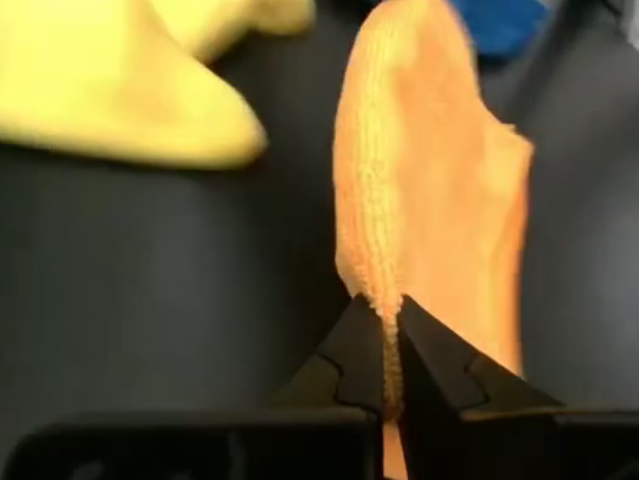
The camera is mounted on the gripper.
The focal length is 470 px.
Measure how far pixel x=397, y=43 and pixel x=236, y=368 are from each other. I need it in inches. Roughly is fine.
5 in
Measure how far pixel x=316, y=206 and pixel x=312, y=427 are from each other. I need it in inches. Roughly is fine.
8 in
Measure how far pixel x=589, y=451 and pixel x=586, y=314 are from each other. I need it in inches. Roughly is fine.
9 in
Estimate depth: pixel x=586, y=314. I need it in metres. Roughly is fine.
0.24 m
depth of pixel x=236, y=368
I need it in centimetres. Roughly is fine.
19 cm
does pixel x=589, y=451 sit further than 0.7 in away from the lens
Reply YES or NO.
YES
